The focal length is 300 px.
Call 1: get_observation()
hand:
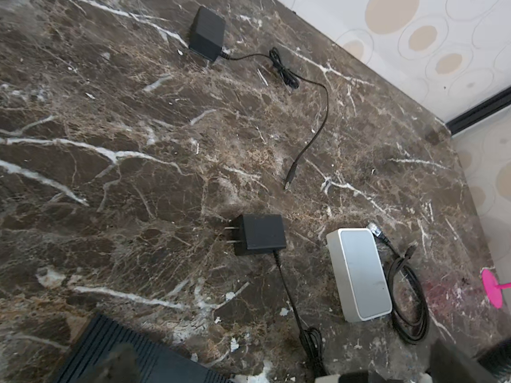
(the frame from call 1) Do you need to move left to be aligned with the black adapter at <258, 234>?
Yes
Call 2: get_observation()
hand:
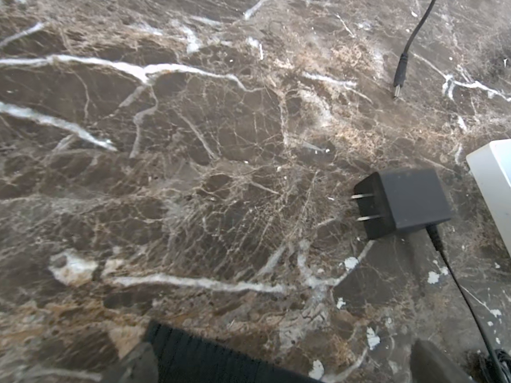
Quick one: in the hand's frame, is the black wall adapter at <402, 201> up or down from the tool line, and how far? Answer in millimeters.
Up by 5mm
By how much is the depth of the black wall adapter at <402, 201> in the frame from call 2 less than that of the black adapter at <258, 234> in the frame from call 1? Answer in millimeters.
129mm
